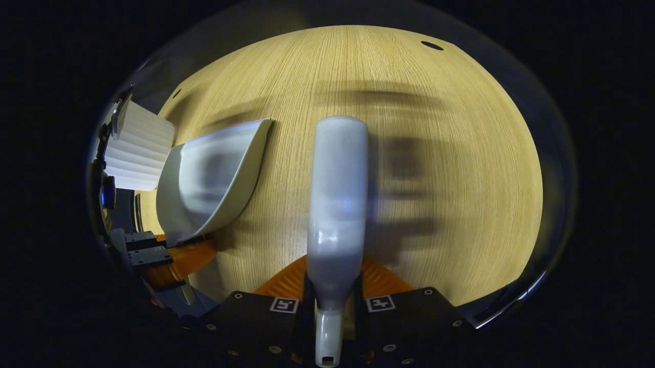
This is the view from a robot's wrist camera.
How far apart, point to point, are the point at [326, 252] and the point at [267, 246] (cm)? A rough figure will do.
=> 9 centimeters.
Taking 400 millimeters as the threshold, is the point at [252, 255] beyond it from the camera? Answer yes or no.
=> No.
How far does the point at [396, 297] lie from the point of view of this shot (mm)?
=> 66 millimeters.
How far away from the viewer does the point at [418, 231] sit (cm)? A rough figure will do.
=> 13 centimeters.
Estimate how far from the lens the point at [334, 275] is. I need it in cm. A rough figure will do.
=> 10 centimeters.
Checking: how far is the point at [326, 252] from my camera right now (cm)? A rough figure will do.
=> 10 centimeters.
